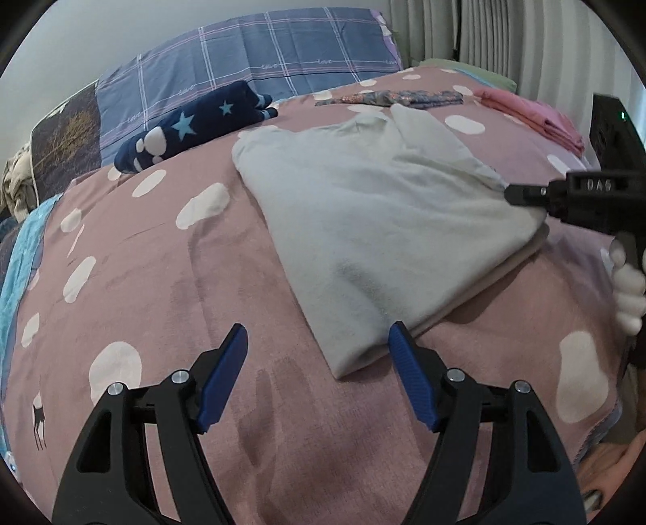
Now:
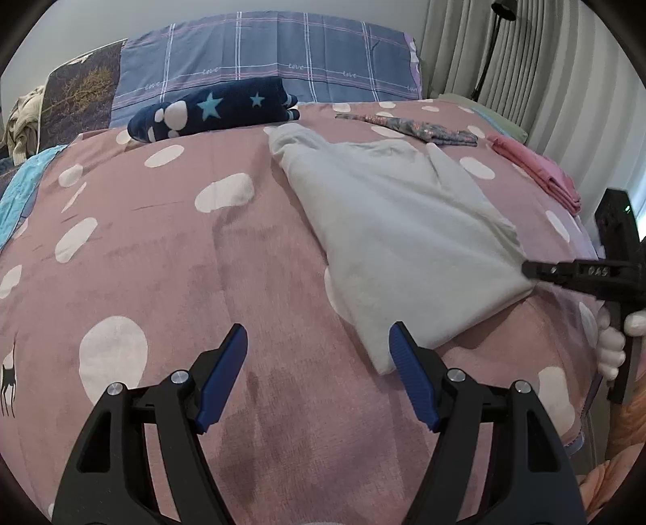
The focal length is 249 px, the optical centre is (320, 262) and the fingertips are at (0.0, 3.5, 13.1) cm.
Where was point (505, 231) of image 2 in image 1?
[487, 182]
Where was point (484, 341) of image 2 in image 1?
[487, 310]
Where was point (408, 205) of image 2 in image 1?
[379, 175]
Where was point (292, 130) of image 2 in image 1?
[259, 130]
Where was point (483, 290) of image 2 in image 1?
[476, 253]
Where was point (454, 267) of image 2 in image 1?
[435, 232]
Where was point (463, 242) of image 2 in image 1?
[442, 203]
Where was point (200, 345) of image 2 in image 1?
[182, 356]
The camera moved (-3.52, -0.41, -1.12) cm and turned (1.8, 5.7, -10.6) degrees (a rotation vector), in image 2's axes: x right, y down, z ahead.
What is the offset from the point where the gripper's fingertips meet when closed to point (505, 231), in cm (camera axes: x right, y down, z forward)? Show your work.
Same point in image 1: (487, 182)
Lens distortion: too large to triangulate
Estimated depth ~ 20.2 cm
Right of the camera ~ 19.0 cm
Down from the camera ~ -3.2 cm
Offset = (right, down, depth) - fingertips = (19.0, -3.2, 20.2) - (0.0, 3.5, 13.1) = (19.0, -6.7, 7.1) cm
Between the fingers? no
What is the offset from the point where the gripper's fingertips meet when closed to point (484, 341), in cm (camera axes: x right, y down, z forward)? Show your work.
Same point in image 1: (487, 310)
Lens distortion: too large to triangulate
Estimated depth ~ 14.6 cm
Right of the camera ~ 11.9 cm
Down from the camera ~ 5.7 cm
Offset = (right, down, depth) - fingertips = (11.9, 5.7, 14.6) - (0.0, 3.5, 13.1) = (11.9, 2.2, 1.5) cm
Between the fingers? no
